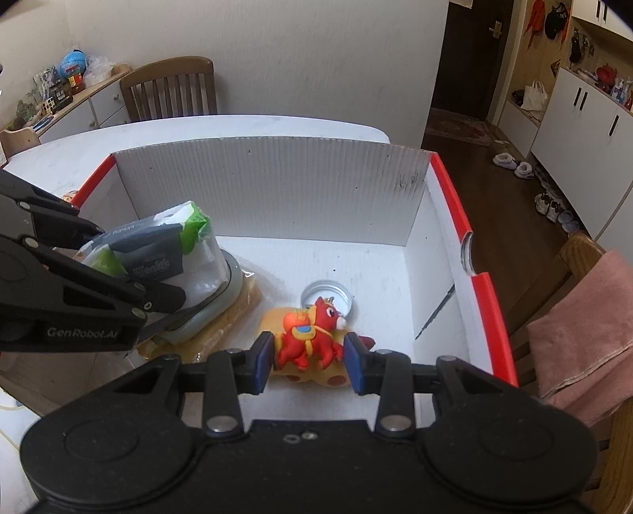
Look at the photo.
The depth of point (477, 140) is 79.8 inches.
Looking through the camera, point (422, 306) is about 8.3 inches away.
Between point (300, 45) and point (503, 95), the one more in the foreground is point (300, 45).
